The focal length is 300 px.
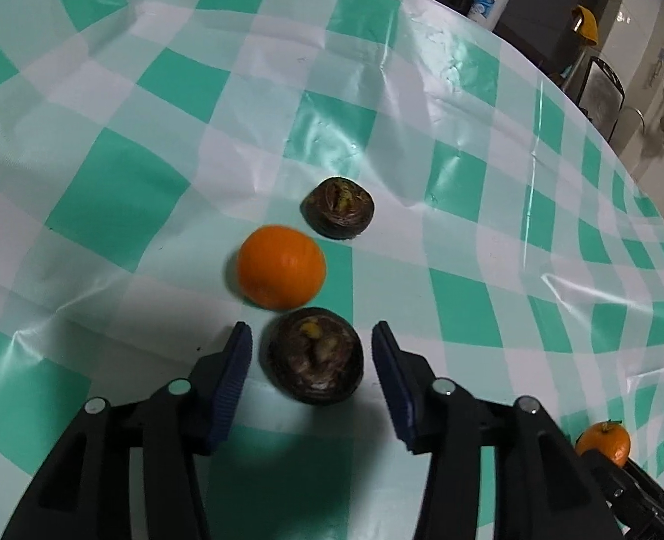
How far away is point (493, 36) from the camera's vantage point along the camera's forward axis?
192mm

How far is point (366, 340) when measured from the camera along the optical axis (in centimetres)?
14.7

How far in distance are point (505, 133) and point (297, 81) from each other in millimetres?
191

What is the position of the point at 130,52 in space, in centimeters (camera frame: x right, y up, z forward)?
(-12.8, 13.9, 12.1)

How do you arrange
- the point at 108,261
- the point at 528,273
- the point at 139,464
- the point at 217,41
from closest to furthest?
the point at 139,464 < the point at 108,261 < the point at 217,41 < the point at 528,273

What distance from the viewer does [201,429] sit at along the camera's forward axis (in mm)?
58

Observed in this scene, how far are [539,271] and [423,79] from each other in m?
0.21

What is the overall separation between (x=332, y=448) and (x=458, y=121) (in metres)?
0.24

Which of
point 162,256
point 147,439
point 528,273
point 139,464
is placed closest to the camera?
point 147,439

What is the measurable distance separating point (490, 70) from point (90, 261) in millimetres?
330

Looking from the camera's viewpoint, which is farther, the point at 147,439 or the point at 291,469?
the point at 291,469

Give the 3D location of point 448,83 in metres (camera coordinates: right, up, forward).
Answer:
(0.099, 0.151, 0.200)

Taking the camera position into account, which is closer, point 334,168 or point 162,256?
point 162,256

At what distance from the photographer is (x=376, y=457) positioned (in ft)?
0.36

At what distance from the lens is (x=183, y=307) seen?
12.3 centimetres

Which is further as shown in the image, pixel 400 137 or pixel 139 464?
pixel 400 137

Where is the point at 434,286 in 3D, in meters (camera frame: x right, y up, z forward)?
(0.067, -0.011, 0.188)

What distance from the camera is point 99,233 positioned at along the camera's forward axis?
0.10m

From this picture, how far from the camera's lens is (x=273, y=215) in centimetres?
17.7

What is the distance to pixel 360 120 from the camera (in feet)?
0.65

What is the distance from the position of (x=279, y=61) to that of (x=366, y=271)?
0.16 meters

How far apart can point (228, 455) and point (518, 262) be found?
10.65 inches

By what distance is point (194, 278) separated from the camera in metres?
0.14
